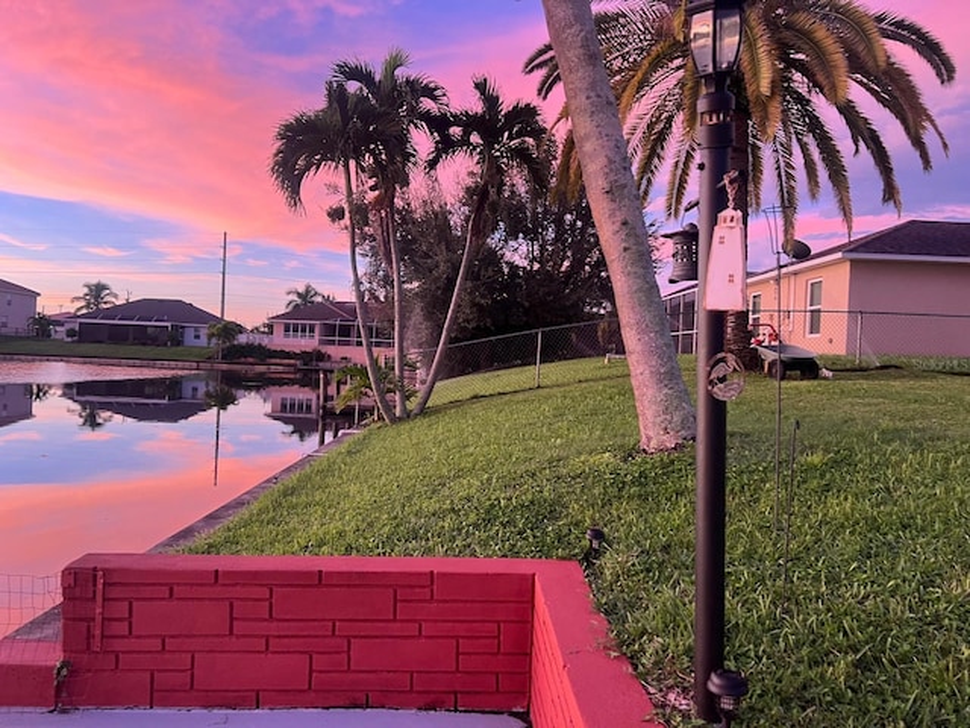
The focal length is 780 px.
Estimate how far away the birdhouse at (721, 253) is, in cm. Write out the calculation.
Opposite edges: (725, 209), (724, 311)
Actual size ~ 32.0 cm
Size in the image = sqrt((725 - 724)**2 + (311 - 209)**2) = 102 px
Depth = focal length * actual size / size in the image = 780 * 32.0 / 102 = 244.7 cm
